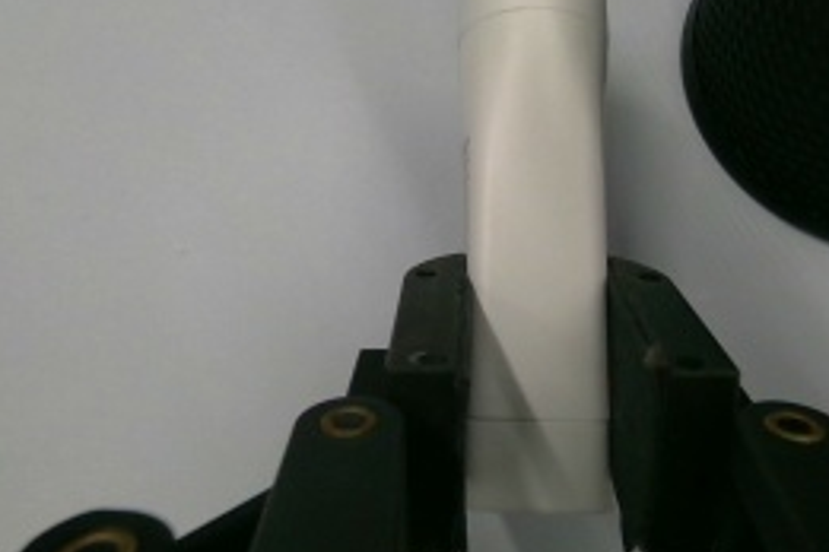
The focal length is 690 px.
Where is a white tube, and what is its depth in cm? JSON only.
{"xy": [532, 214], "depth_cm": 9.2}
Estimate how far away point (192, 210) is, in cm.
14.3
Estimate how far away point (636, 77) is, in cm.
14.7
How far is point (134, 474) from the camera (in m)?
0.127
